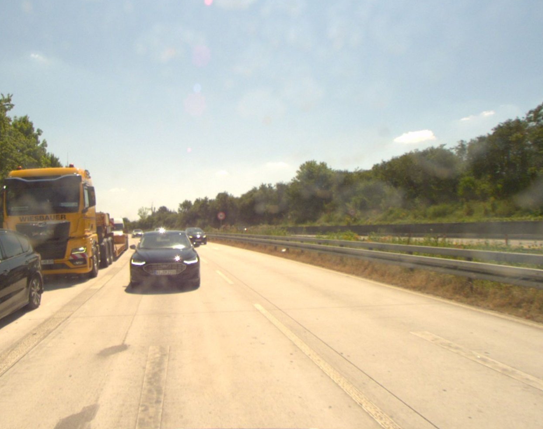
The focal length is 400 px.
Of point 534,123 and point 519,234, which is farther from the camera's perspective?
point 534,123

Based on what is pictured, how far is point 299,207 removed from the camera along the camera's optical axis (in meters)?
63.5

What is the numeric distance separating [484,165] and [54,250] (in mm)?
35177

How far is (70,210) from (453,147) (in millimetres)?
34479

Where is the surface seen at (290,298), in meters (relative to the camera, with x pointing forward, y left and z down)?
(9.19, -0.31, 1.89)

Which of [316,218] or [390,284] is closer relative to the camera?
[390,284]

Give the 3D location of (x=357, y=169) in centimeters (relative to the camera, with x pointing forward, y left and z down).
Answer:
(5323, -973, -549)

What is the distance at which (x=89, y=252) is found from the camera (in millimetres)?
11109

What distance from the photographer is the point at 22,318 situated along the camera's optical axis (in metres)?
6.79

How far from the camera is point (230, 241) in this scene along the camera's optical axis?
111 ft

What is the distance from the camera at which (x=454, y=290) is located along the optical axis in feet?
30.8

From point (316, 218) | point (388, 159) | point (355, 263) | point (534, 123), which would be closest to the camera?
point (355, 263)

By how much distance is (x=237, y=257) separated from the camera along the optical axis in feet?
66.2

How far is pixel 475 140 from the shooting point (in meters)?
37.7

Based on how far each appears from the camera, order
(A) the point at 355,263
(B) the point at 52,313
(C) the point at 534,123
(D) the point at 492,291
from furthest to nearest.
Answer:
(C) the point at 534,123
(A) the point at 355,263
(D) the point at 492,291
(B) the point at 52,313

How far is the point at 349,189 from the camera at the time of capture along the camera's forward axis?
53509 mm

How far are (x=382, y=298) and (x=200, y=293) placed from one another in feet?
13.4

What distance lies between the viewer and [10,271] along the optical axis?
6.04 metres

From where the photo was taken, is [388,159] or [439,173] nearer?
[439,173]

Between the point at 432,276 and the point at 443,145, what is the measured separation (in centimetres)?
3067

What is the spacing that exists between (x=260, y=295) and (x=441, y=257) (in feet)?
13.2

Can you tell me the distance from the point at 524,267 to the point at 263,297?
4.67 meters

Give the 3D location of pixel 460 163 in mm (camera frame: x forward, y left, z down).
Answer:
(39084, -15314, -4243)
